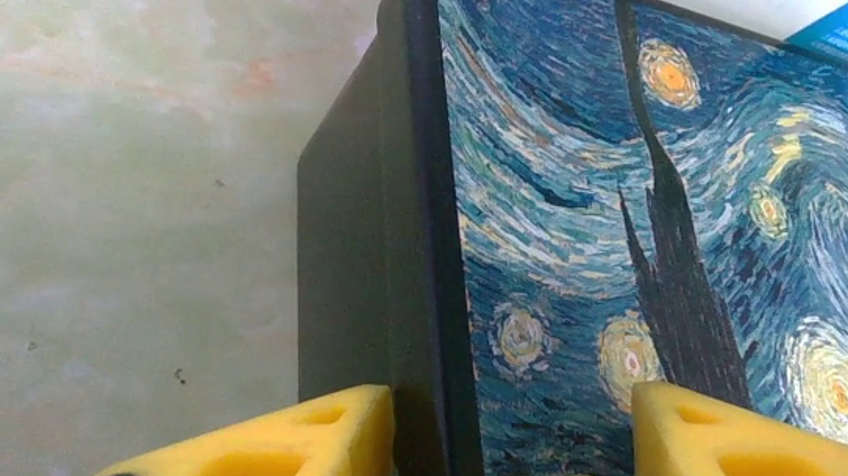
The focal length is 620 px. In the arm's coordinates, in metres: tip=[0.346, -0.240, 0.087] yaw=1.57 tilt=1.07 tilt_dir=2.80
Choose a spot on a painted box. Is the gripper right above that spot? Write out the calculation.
Painted box: pixel (703, 203)
Where the gripper would land: (506, 378)
Error right in the image ≈ 0.039 m
Error up in the image ≈ 0.036 m
Image right, in the arm's axes = (cos(yaw), sin(yaw)) = (cos(1.57), sin(1.57)) = (0.001, 1.000)
Image up, in the arm's axes = (-sin(yaw), cos(yaw)) = (-1.000, 0.001)
Move = error right · image right + error up · image up = 0.039 · (0.001, 1.000) + 0.036 · (-1.000, 0.001) = (-0.036, 0.039) m
Target = tip + move = (0.346, -0.240) + (-0.036, 0.039) = (0.310, -0.201) m
Distance to move = √((-0.036)² + 0.039²) = 0.053 m
Lined up (within 0.02 m)? 0.053 ≥ 0.02, so no
